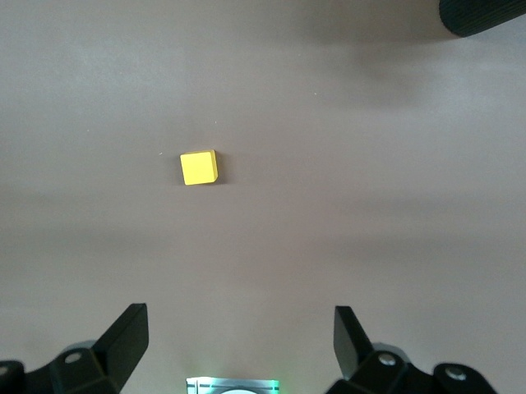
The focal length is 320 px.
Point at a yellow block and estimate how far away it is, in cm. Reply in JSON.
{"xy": [200, 166], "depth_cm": 51.8}
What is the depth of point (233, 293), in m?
0.62
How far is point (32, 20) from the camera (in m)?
0.51
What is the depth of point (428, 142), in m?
0.55
